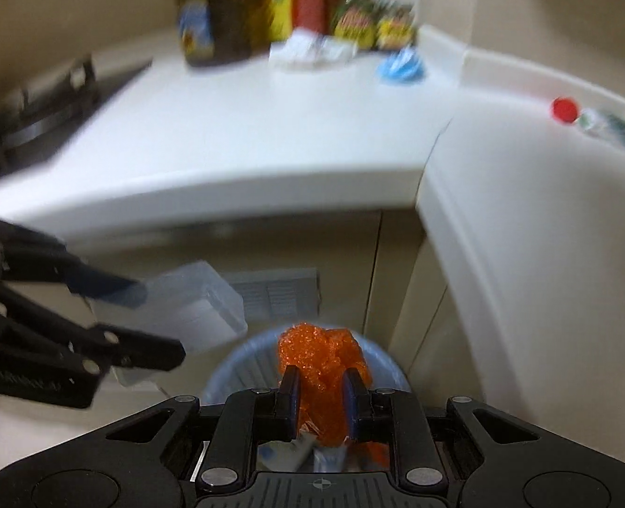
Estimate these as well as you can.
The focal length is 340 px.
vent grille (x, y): column 275, row 295
